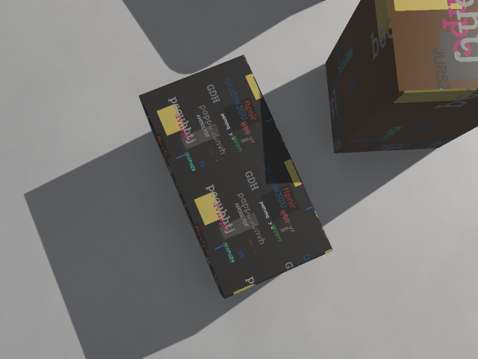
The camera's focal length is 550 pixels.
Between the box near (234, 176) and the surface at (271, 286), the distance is 10.3 centimetres.
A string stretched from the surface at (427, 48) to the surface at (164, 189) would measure 19.6 centimetres.
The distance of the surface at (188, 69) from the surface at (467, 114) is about 19.1 centimetres.
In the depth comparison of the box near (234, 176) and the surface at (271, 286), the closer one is the box near (234, 176).
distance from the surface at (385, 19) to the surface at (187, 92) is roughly 11.4 centimetres
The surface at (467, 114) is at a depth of 30.8 centimetres.
